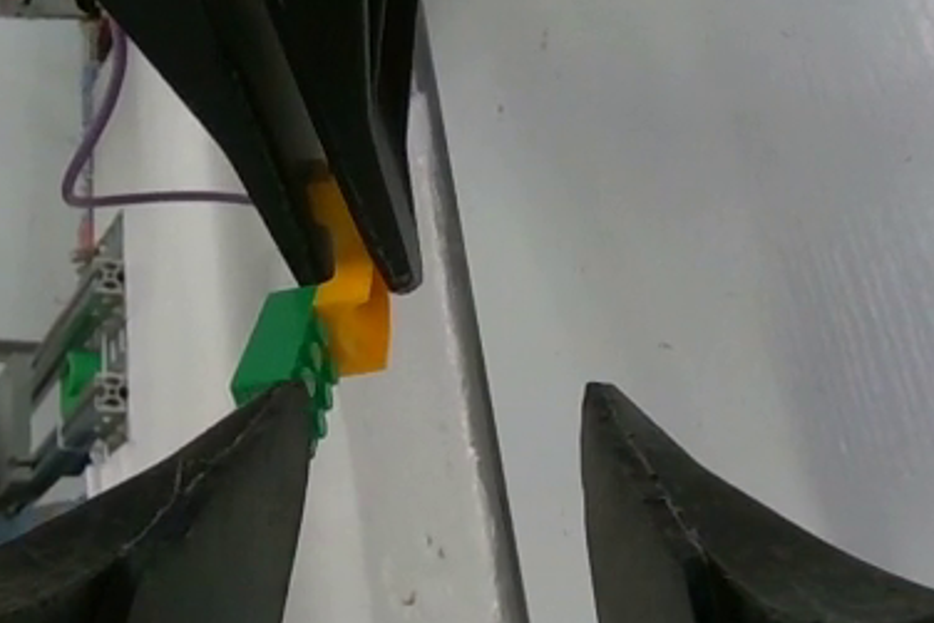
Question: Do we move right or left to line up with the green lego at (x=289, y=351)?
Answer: Left

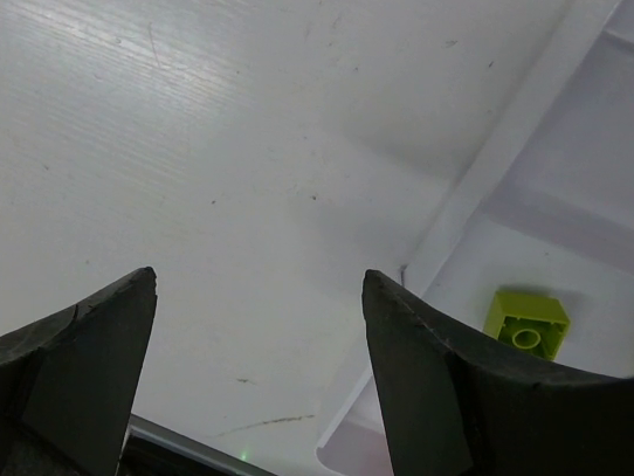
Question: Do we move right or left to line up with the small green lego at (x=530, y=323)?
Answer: Right

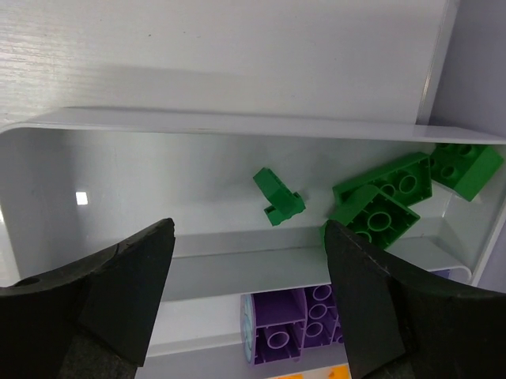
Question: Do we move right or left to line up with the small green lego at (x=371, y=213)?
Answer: Right

